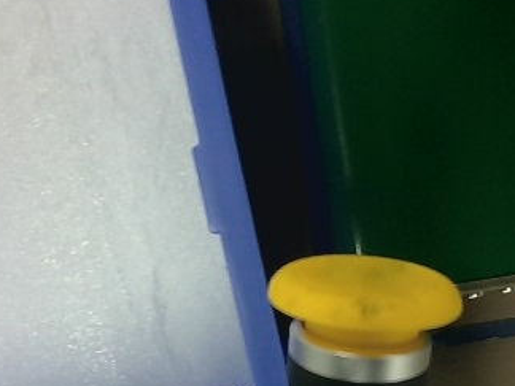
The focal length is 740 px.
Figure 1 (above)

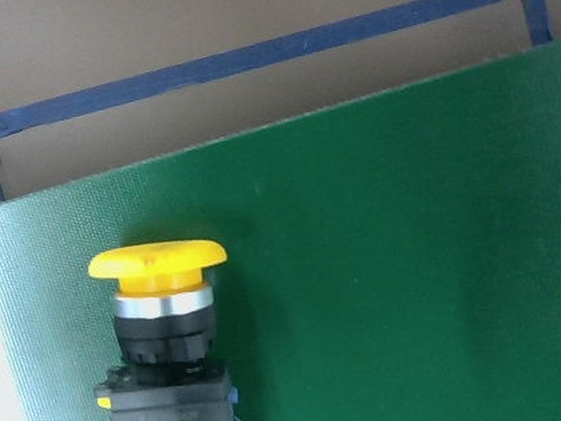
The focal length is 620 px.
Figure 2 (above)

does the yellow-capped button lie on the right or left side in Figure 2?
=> left
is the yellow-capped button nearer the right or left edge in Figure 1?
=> right
